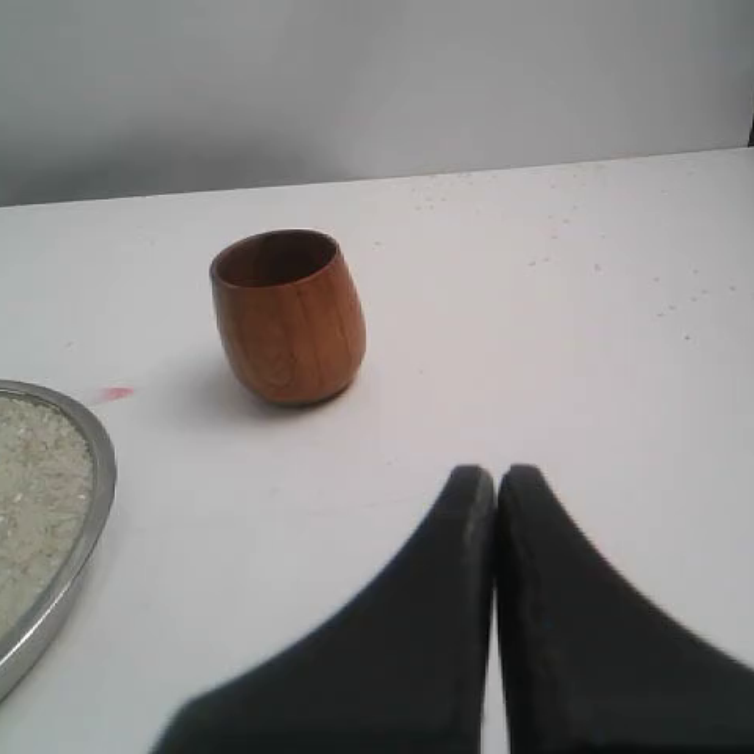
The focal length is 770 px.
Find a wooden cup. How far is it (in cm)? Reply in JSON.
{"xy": [291, 329], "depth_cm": 38.0}
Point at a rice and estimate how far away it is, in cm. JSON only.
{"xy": [36, 456], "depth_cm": 34.6}
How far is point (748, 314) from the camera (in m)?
0.471
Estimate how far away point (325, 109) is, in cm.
69.1
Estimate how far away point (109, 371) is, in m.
0.456
